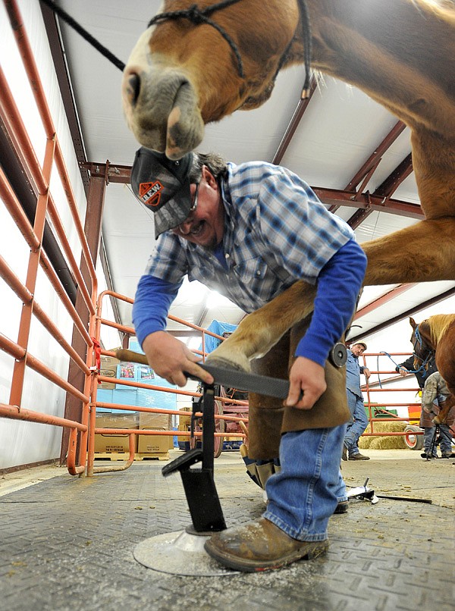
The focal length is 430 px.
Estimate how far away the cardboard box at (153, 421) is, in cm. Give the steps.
Edges: (138, 420), (172, 423)
Actual size ~ 40.4 cm
Size in pixels = sqrt((172 - 138)**2 + (423 - 420)**2) = 34 px
Depth = focal length * actual size / size in pixels = 430 * 40.4 / 34 = 510.9 cm
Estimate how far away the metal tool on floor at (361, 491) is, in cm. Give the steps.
Edges: (349, 499), (371, 489)
Actual size ~ 11.1 cm
Size in pixels = sqrt((371 - 349)**2 + (499 - 489)**2) = 24 px
Depth = focal length * actual size / size in pixels = 430 * 11.1 / 24 = 198.9 cm
